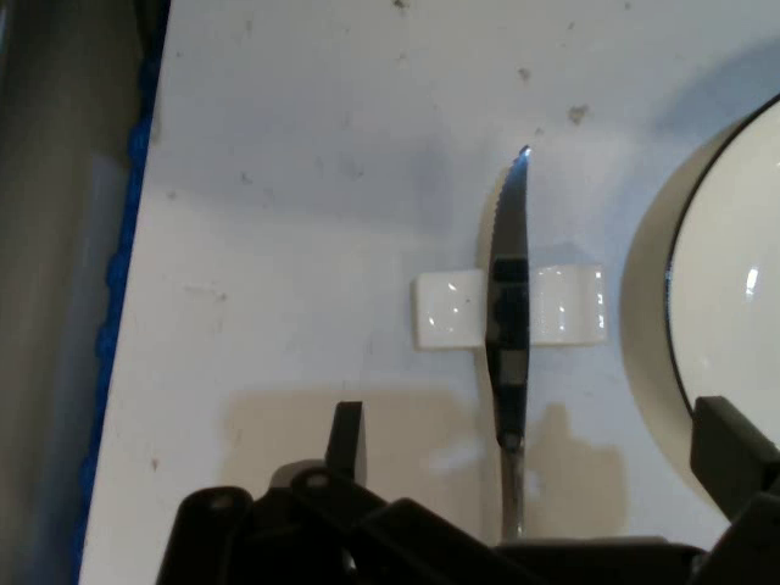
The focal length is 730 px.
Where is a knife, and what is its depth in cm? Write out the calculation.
Position in the image: (507, 338)
Edges: (485, 342), (529, 343)
Span in the image = √((529 − 485)² + (343 − 342)²) = 44 px
Actual span ≈ 1.7 cm
Depth = focal length × actual span / span in the image = 730 × 1.7 / 44 = 28.2 cm
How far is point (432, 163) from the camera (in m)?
0.32
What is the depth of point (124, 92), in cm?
51.8
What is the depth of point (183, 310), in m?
0.33
